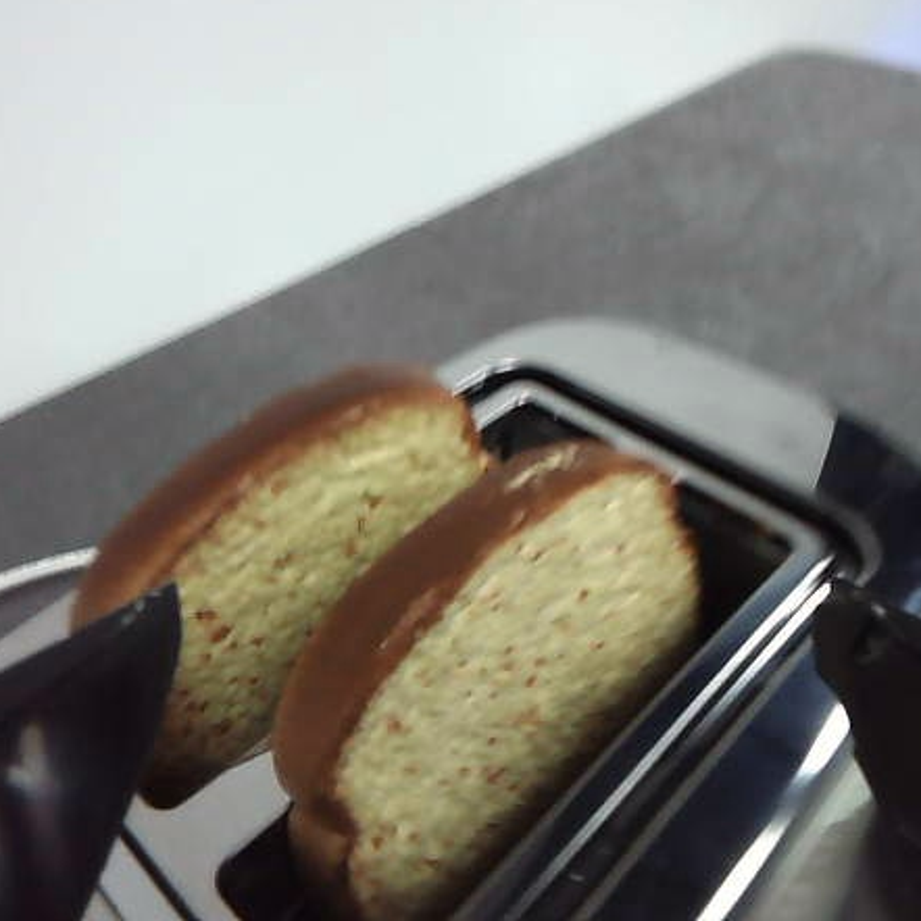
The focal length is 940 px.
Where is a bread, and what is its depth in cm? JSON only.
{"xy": [494, 649], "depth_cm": 18.5}
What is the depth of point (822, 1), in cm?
102.9
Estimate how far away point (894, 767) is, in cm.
11.3
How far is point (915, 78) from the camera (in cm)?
92.7
